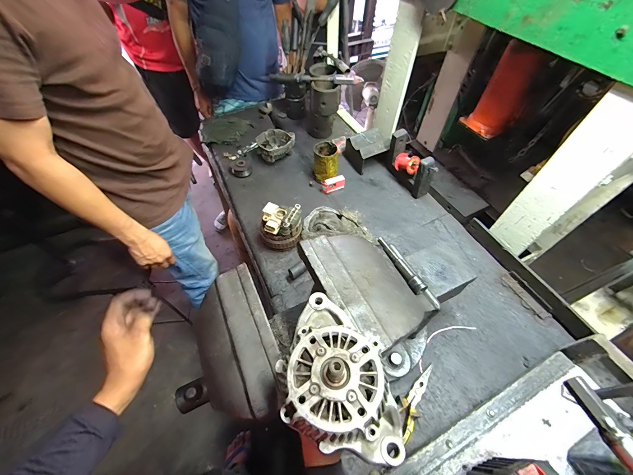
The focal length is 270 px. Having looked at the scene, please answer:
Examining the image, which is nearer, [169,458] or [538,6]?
[538,6]

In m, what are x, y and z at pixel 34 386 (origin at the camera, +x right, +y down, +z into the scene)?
(-1.389, 0.734, 1.338)

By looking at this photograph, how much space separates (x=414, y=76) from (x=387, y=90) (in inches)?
54.27

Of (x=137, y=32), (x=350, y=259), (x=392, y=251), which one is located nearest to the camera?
(x=350, y=259)

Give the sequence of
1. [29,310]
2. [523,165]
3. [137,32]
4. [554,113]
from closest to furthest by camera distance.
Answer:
[554,113], [523,165], [137,32], [29,310]

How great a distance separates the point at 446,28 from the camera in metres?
1.02

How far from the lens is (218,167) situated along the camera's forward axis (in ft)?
3.31

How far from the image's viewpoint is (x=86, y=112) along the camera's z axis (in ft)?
1.87

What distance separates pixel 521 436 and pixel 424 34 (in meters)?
1.25

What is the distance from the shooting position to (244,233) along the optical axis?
2.660ft

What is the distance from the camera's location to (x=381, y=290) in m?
0.40

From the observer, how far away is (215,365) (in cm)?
35.2

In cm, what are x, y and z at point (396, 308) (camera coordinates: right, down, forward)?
(11.5, 10.2, 38.9)

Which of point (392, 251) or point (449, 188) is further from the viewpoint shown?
point (449, 188)

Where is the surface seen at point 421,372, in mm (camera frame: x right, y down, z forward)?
(219, 282, 567)

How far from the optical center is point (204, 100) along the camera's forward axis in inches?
50.57

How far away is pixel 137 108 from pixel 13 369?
164.4 centimetres

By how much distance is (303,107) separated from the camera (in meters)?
1.11

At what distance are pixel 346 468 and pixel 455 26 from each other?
1.39 metres

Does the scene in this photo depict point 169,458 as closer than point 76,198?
No

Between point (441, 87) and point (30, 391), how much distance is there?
7.901 feet

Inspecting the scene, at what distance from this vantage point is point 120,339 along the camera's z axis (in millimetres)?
387

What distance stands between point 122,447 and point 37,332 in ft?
2.82
